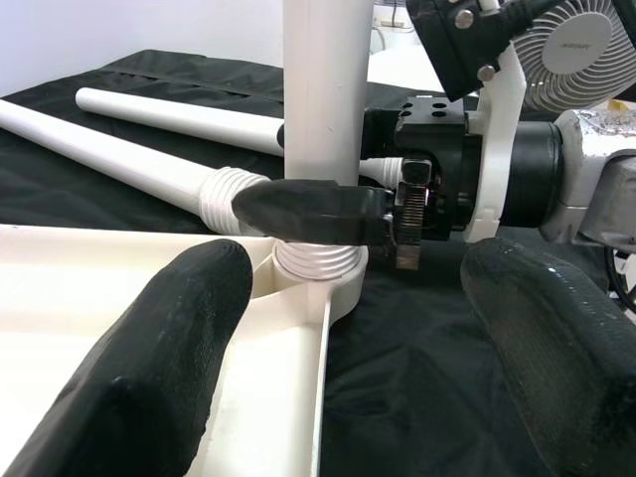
quick q: the surface at (322,294) farther from cam than the surface at (556,264)? Return a boolean.
True
From the surface at (523,279), how far is the surface at (322,294)?
Around 12 centimetres.
what is distance between the surface at (545,287) and the surface at (485,325)
Around 2 centimetres.
Find the distance between the surface at (485,325) and the camera.
Around 9 centimetres.
I want to know how far the surface at (545,287) is from the camera.
Around 7 centimetres.
Find the distance between the surface at (121,148) and the camera.
Around 33 centimetres.
Next, the distance between the surface at (586,112) and the surface at (556,264).
Around 12 centimetres.
